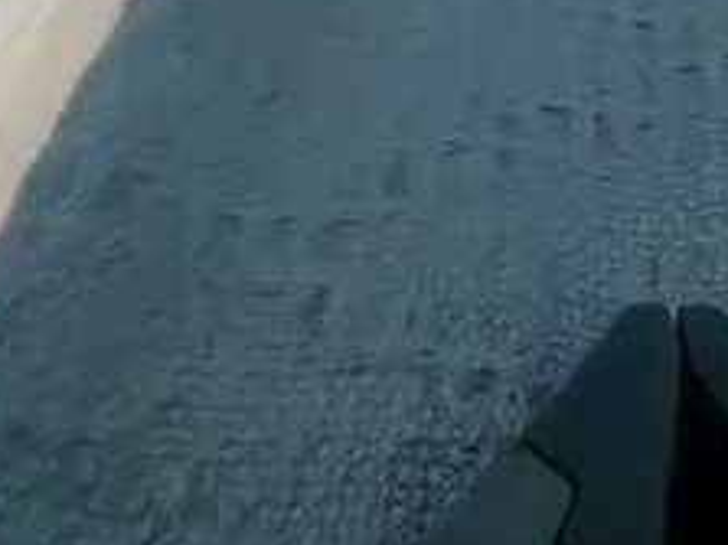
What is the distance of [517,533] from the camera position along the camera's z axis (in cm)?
6.2

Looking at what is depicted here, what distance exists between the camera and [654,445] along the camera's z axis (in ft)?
0.24

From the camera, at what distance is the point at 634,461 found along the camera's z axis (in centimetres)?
7.0

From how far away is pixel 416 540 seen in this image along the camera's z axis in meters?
0.10

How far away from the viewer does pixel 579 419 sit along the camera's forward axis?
0.252 feet

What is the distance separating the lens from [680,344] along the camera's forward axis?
0.09m
